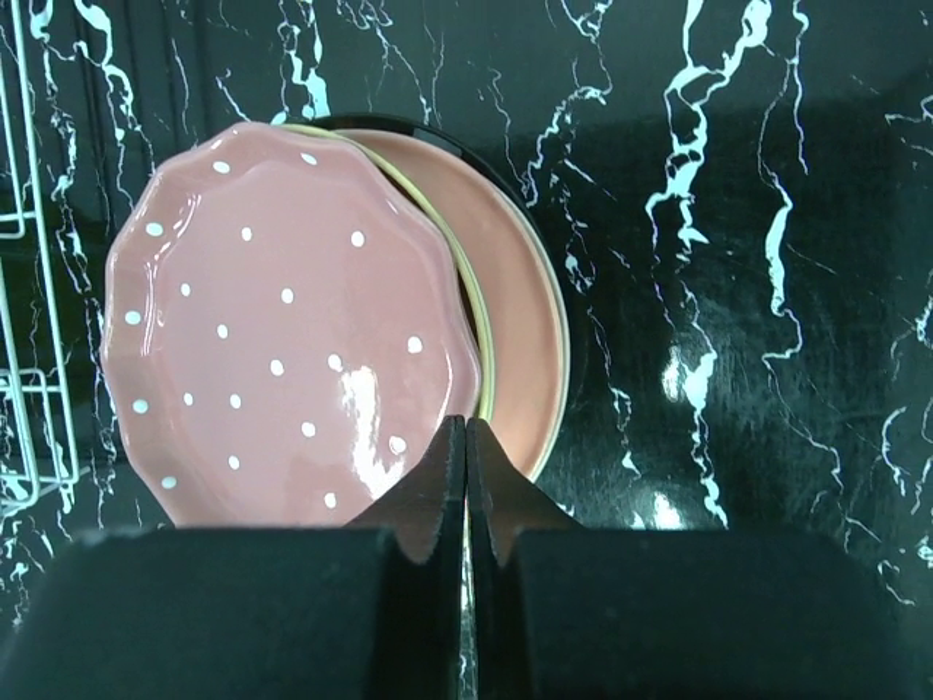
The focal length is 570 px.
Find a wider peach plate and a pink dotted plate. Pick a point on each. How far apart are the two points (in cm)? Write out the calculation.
Wider peach plate: at (500, 244), depth: about 24.8 cm
Pink dotted plate: at (289, 349), depth: about 25.1 cm
Offset in the image plane: about 10.3 cm
Depth offset = 25.1 - 24.8 = 0.3 cm
Distance = sqrt(offset in the image plane^2 + depth offset^2) = sqrt(10.3^2 + 0.3^2) = 10.3 cm
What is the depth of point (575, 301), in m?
0.287
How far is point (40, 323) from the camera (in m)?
0.392
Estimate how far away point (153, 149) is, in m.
0.348
